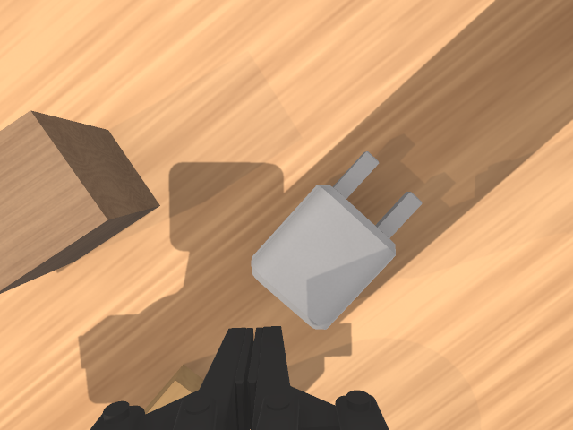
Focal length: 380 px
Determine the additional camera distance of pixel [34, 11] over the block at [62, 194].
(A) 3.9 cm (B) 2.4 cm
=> (A)
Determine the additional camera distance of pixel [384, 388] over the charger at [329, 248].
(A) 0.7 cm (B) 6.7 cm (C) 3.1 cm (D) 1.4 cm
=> (C)
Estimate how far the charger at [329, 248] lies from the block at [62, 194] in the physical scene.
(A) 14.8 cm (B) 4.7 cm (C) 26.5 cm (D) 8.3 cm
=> (D)
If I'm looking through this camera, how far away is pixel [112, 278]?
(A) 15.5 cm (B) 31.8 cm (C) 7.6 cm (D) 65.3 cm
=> (A)
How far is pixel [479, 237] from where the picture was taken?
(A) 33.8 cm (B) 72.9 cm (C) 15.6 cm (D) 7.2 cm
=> (C)
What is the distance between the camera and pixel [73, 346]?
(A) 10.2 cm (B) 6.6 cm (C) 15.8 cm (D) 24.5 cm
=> (C)
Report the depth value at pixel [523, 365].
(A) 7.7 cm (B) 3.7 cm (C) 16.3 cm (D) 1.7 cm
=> (C)
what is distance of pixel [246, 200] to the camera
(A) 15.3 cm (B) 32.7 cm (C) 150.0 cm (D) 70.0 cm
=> (A)
